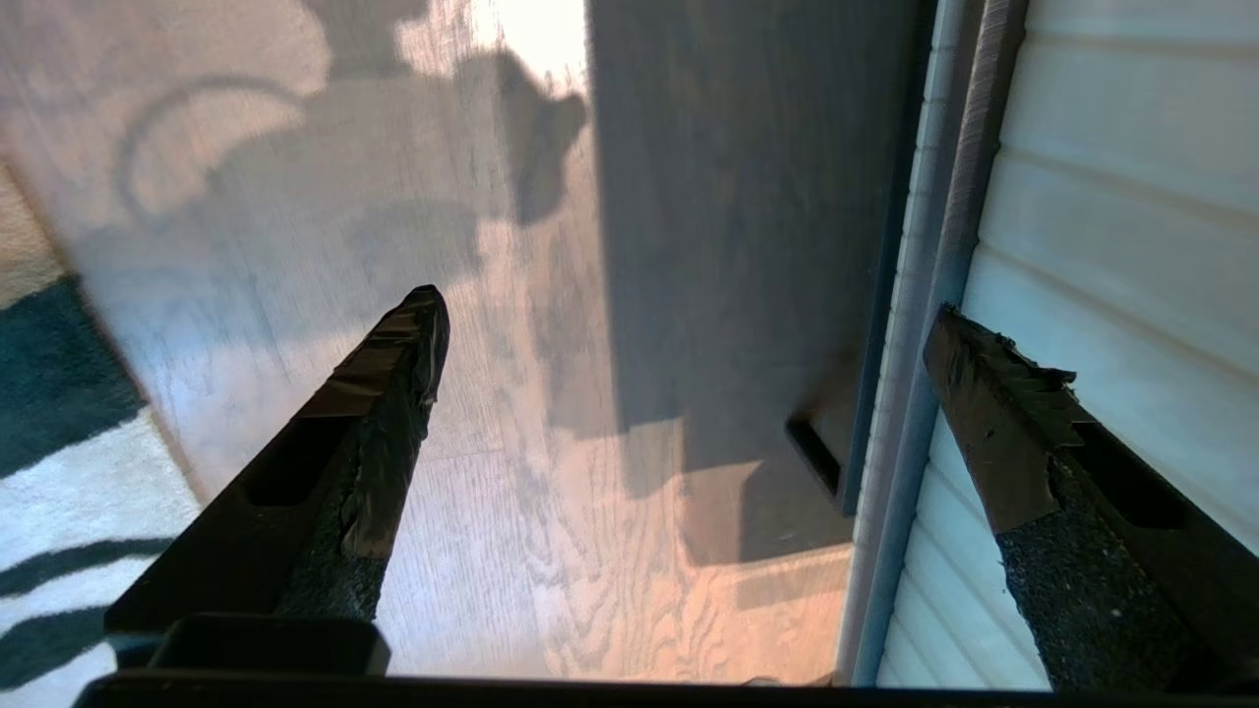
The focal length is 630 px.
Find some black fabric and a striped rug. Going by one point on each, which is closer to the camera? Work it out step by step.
Black fabric: pixel (67, 389), depth ≈ 37.8 cm
Striped rug: pixel (98, 504), depth ≈ 41.7 cm
Compare the depths: 37.8 < 41.7
Closer: black fabric
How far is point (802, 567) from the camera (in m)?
0.613
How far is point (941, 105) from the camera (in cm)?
27.0
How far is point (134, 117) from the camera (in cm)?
32.6
